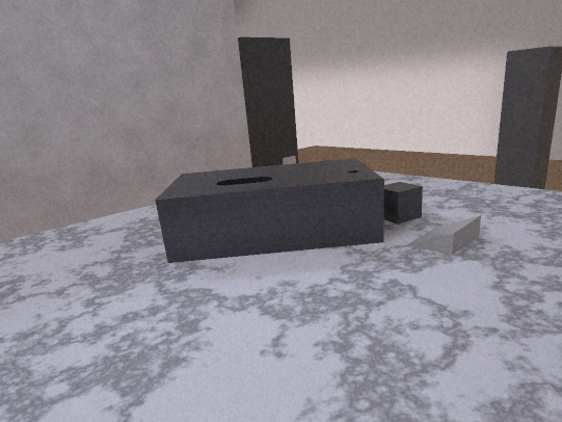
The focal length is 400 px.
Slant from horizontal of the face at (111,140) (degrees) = 90
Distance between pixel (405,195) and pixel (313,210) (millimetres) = 124
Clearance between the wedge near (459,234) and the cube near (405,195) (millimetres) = 35
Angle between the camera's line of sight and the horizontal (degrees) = 16
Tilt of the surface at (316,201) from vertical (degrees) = 0
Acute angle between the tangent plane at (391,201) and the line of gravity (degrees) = 0
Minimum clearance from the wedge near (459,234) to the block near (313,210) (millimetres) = 23
